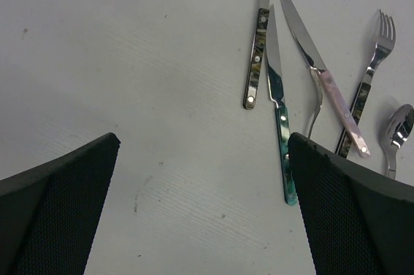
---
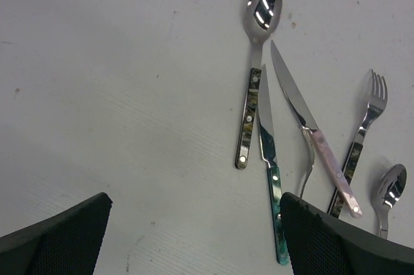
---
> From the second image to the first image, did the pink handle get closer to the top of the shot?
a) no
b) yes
b
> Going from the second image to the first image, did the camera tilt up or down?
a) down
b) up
a
